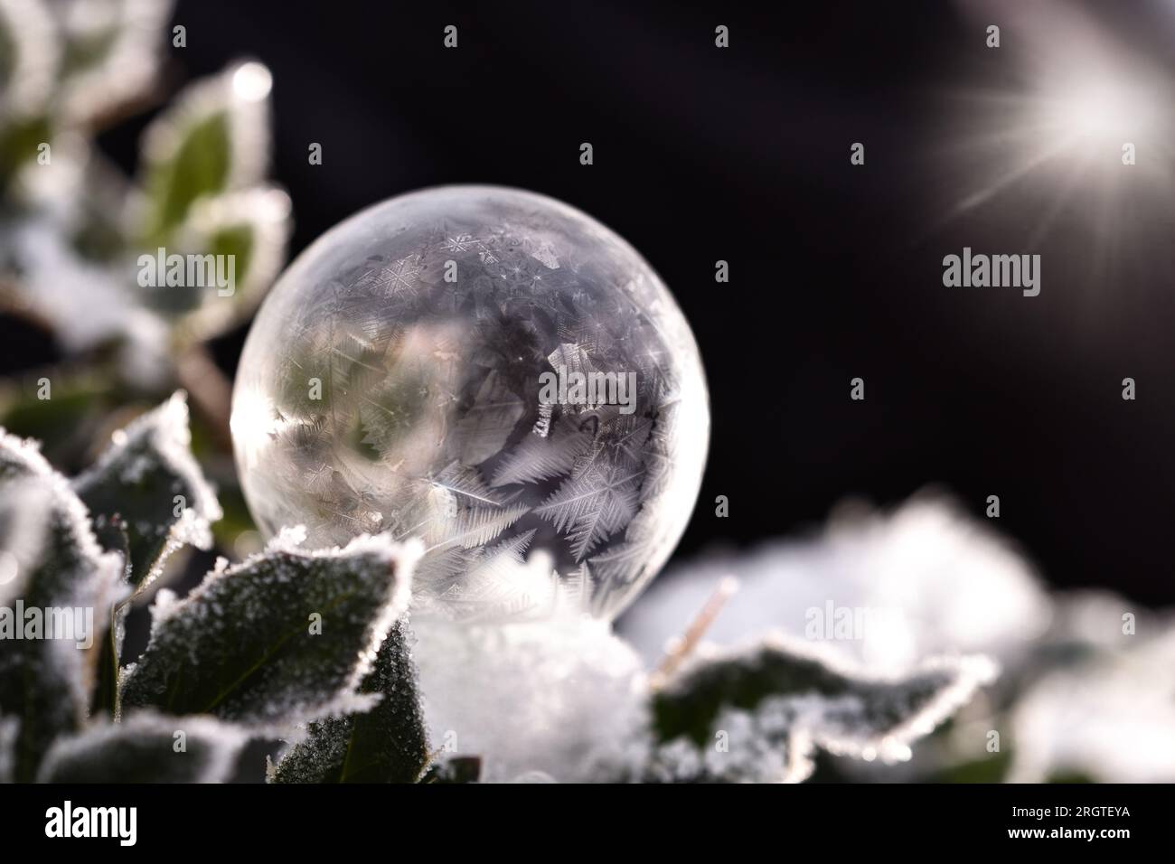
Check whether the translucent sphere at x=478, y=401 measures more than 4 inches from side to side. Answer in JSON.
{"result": false}
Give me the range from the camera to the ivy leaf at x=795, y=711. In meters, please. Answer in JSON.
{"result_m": 0.135}
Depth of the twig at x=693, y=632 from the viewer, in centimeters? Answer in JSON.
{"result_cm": 15.4}
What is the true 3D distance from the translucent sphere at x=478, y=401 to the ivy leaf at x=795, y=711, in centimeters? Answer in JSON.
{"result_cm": 3.6}
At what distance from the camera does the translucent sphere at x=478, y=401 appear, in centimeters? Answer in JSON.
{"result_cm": 13.6}
